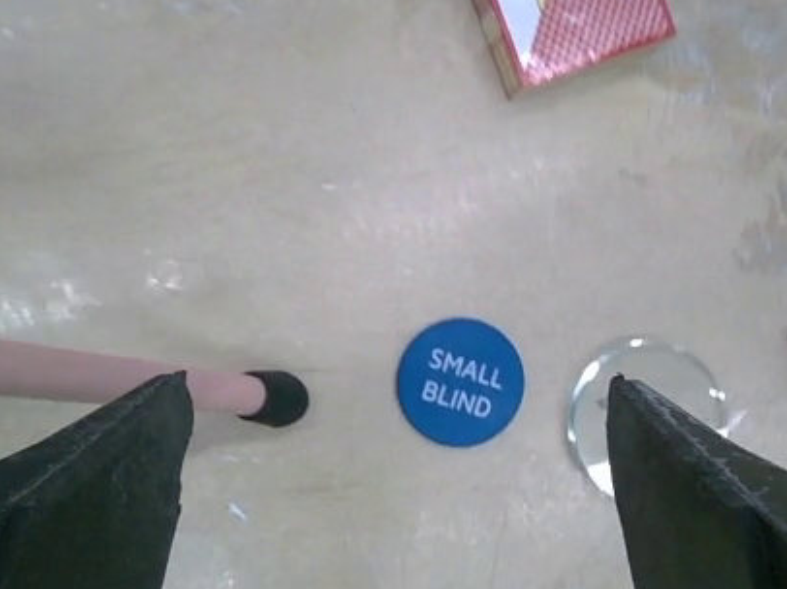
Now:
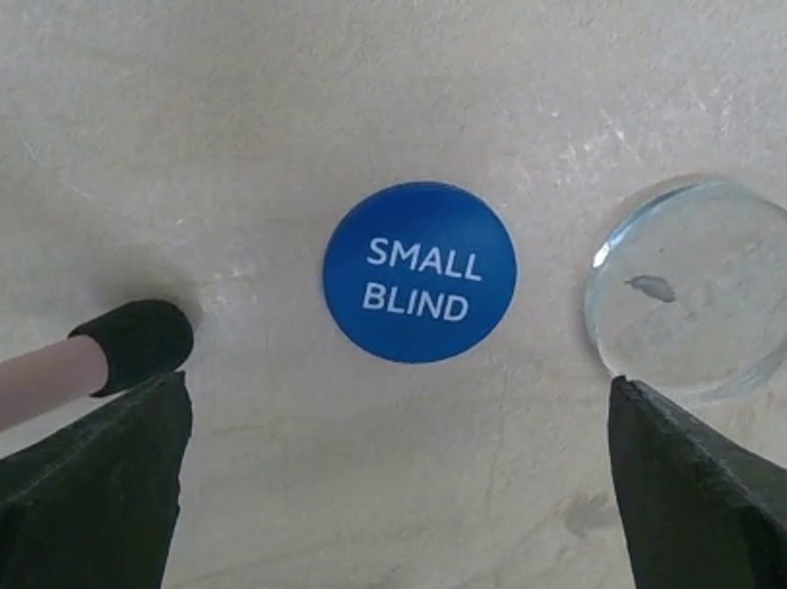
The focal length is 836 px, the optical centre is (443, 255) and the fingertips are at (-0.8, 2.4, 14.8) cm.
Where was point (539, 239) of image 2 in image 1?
[540, 366]
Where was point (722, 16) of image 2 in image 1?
[652, 237]
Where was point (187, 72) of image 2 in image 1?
[335, 232]
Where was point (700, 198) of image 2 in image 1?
[645, 349]
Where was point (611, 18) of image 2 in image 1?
[587, 231]
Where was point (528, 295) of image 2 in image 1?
[530, 406]
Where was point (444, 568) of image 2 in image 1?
out of view
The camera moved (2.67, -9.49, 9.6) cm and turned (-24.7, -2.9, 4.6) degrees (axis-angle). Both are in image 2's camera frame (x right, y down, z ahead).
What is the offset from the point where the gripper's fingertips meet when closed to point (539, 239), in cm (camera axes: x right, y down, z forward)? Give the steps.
Match in image 1: (540, 366)
Lens distortion: small
With the camera's turn undone = (540, 366) rotated by (24.7, 2.9, -4.6) degrees = (582, -14)
Disparity in y = -14 − 239 = -253 px
Pixels from centre = -14 − 255 = -269 px
Depth = (focal length × move down − pixels from centre × move ahead) ÷ disparity = (836 × (-9.49) − (-269) × 9.6) ÷ (-253) = (-7933.64 − (-2582.4)) ÷ (-253) = -5351.24 ÷ (-253) = 21.2 cm
Right of the camera = (x − centre x) × depth ÷ focal length = (539 − 443) × 21.2 ÷ 836 = 2.4 cm
Down from the camera = (y − centre y) × depth ÷ focal length = (239 − 255) × 21.2 ÷ 836 = -0.4 cm
From the fingertips = (right, down, depth) − fingertips = (2.4, -0.4, 21.2) − (-0.8, 2.4, 14.8) = (3.2, -2.8, 6.4) cm
Between the fingers? no
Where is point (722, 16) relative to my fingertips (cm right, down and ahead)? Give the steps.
Match in image 1: (652, 237)
Lens distortion: small
With the camera's turn undone = (652, 237) rotated by (24.7, 2.9, -4.6) degrees = (707, -177)
Disparity in y = -177 − 16 = -193 px
Pixels from centre = -177 − 255 = -432 px
Depth = (focal length × move down − pixels from centre × move ahead) ÷ disparity = (836 × (-9.49) − (-432) × 9.6) ÷ (-193) = (-7933.64 − (-4147.2)) ÷ (-193) = -3786.44 ÷ (-193) = 19.6 cm
Right of the camera = (x − centre x) × depth ÷ focal length = (722 − 443) × 19.6 ÷ 836 = 6.5 cm
Down from the camera = (y − centre y) × depth ÷ focal length = (16 − 255) × 19.6 ÷ 836 = -5.6 cm
From the fingertips = (right, down, depth) − fingertips = (6.5, -5.6, 19.6) − (-0.8, 2.4, 14.8) = (7.3, -8.0, 4.8) cm
Between the fingers? no
